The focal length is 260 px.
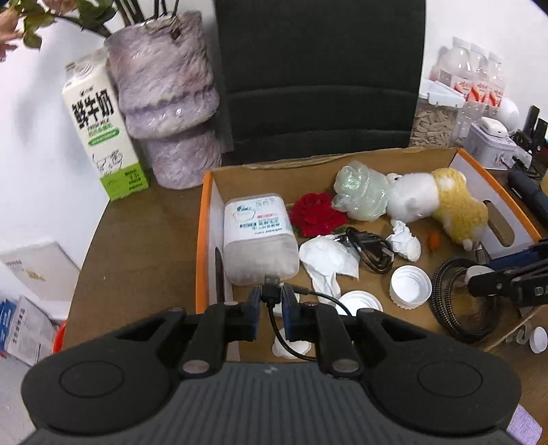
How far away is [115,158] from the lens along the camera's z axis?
1.029 feet

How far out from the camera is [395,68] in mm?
247

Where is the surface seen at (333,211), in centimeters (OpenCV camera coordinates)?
(6.3, -1.8, 25.7)

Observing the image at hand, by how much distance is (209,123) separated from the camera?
31.7 cm

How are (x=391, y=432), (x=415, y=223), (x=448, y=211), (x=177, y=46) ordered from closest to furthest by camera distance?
(x=391, y=432) < (x=177, y=46) < (x=448, y=211) < (x=415, y=223)

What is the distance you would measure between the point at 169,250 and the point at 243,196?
10.6 cm

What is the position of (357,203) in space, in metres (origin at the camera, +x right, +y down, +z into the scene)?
(0.085, -0.026, 0.246)

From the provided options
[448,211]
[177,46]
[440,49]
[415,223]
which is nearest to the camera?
[177,46]

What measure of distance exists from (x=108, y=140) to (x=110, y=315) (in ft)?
0.773

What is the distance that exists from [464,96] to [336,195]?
357 millimetres

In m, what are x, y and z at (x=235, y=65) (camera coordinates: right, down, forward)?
(-0.041, -0.184, 0.243)

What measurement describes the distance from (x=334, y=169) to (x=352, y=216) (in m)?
0.056

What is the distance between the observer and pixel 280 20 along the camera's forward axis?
20.8 centimetres

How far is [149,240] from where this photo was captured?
29.0 cm

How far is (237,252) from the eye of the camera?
219 mm

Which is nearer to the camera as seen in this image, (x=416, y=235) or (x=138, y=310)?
(x=138, y=310)

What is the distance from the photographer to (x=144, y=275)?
25.4 centimetres

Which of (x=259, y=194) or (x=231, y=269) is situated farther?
(x=259, y=194)

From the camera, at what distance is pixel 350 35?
220 millimetres

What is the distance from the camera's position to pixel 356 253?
237 mm

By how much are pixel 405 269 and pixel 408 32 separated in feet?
0.917

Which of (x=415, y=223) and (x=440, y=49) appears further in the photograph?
(x=440, y=49)

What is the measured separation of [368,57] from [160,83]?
243 mm
